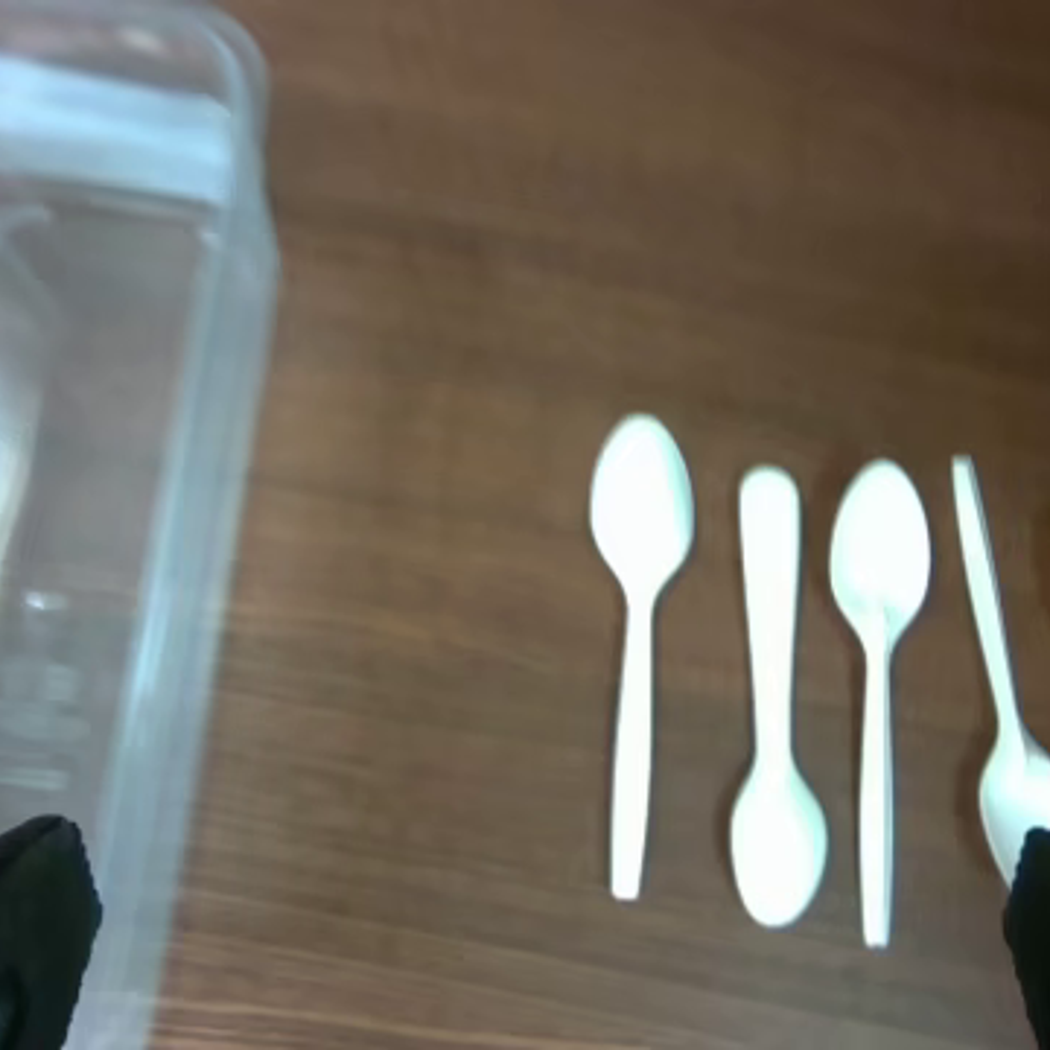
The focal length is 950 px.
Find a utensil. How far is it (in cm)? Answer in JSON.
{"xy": [879, 543], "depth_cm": 33.7}
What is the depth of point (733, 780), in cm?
32.9
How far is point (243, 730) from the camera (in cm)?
31.2
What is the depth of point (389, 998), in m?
0.302
